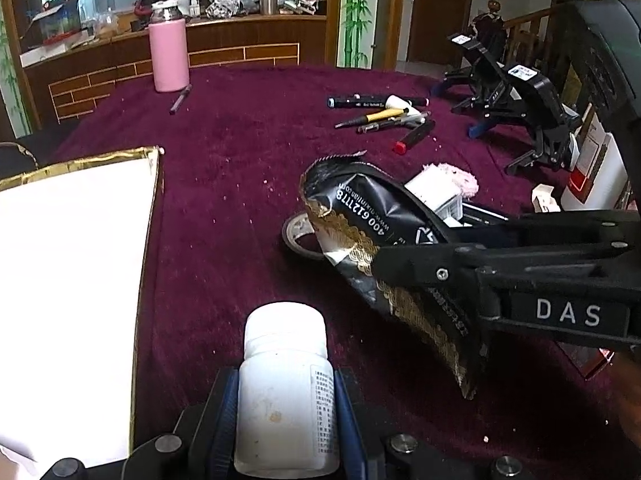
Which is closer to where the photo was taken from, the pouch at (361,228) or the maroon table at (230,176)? The pouch
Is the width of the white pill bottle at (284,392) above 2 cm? Yep
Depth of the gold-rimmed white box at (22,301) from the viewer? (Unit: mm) Around 210 mm
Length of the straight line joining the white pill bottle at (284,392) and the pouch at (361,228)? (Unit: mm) Around 87 mm
